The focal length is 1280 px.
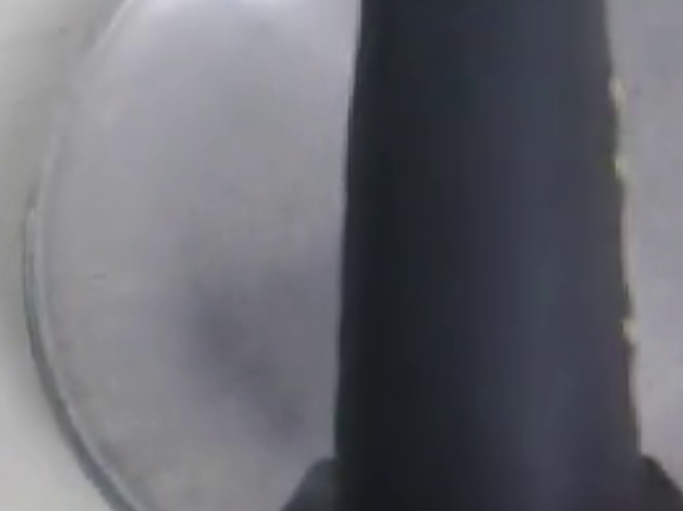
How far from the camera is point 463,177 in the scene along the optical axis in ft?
0.287

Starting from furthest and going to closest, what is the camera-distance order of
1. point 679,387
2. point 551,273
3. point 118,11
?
point 118,11
point 679,387
point 551,273

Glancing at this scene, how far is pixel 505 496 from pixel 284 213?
220 mm

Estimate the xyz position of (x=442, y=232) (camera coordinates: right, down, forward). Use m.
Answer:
(0.007, -0.002, 0.087)

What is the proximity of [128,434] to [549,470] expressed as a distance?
0.676ft

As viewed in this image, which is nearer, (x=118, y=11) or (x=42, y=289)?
(x=42, y=289)

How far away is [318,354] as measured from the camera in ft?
0.929

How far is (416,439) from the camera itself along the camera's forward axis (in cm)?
8.4

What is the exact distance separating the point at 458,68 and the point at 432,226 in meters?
0.012

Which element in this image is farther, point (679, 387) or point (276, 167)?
point (276, 167)

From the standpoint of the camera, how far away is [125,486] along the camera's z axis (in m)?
0.273

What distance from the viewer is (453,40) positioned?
91 millimetres

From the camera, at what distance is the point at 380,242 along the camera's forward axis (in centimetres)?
8.9

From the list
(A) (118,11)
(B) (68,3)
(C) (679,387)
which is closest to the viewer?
(C) (679,387)

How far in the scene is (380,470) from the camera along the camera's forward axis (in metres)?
0.085

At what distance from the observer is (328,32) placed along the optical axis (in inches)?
12.37

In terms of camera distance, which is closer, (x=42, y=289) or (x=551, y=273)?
(x=551, y=273)

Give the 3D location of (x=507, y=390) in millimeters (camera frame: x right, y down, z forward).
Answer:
(11, 9, 83)

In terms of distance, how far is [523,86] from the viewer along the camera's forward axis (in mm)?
89

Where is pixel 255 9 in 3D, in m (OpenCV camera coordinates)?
(-0.021, -0.062, 0.320)

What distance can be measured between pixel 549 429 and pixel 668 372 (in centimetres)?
18.4

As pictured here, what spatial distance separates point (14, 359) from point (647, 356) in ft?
0.479
